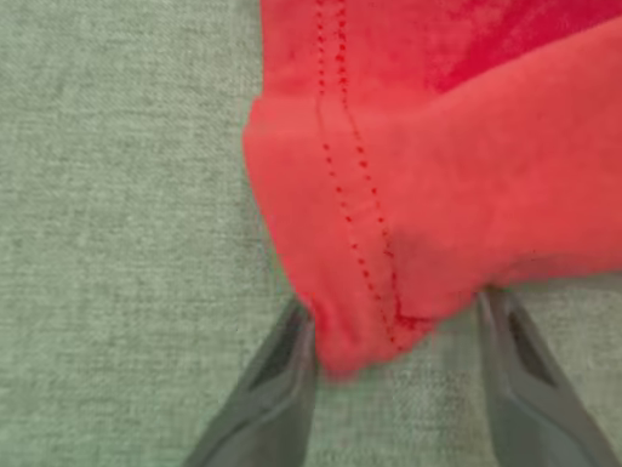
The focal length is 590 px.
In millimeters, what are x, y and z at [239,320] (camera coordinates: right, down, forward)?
(-13, 16, 108)

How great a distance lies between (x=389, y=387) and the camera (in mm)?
103

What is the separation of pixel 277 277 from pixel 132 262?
0.087 feet

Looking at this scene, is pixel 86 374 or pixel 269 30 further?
pixel 269 30

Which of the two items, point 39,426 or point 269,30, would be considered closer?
point 39,426

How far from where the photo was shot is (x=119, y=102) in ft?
0.433

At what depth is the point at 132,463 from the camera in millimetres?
97

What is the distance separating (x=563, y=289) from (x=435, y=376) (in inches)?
1.29

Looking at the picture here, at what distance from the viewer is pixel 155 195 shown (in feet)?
0.395

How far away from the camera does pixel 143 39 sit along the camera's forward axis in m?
0.142

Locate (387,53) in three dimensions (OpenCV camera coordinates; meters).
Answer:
(0.017, -0.040, 0.133)

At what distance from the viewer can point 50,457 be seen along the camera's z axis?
0.097 metres

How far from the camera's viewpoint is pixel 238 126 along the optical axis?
129mm

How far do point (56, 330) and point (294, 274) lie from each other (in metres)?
0.042

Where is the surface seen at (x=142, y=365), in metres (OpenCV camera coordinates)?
(-0.029, 0.023, 0.104)

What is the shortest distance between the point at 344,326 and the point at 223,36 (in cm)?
7.6

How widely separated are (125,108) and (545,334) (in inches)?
3.82

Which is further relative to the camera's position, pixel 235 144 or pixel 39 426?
pixel 235 144

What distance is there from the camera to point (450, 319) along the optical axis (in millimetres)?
110

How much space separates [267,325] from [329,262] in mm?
16

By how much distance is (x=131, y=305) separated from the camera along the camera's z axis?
0.110 metres
